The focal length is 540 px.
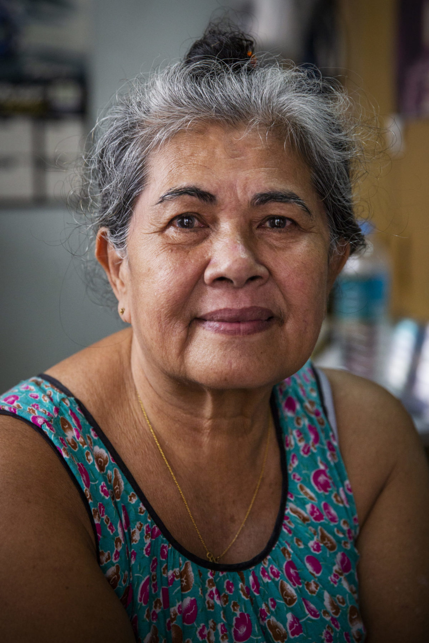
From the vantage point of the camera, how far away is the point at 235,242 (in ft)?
3.08

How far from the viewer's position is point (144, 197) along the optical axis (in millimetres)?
1022

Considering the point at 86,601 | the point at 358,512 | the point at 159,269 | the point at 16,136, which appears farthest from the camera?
the point at 16,136

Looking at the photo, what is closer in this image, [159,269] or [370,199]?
[159,269]

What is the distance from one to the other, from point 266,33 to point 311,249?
84.0 inches

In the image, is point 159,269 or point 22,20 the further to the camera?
point 22,20

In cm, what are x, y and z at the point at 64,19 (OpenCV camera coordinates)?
(-86, -174, 309)

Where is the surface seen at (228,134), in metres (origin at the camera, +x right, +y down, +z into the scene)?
(0.03, -0.34, 0.98)

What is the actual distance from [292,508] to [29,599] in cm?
57

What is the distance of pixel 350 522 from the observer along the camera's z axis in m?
1.14

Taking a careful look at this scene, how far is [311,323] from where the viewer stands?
39.8 inches

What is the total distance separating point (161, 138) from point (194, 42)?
254mm

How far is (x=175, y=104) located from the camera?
102cm

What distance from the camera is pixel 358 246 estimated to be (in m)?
1.25

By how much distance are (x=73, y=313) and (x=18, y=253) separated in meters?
0.48

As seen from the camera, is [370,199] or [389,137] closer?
[370,199]

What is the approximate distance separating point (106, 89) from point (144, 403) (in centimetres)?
264

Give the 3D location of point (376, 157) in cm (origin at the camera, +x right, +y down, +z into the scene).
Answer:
(36, -36, 119)

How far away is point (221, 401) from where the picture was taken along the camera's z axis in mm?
1063

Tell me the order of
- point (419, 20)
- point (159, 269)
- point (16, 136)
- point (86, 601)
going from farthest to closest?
point (16, 136)
point (419, 20)
point (159, 269)
point (86, 601)

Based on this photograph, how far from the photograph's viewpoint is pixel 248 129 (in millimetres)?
987

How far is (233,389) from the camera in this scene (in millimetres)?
1021

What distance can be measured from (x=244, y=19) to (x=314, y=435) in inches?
96.9
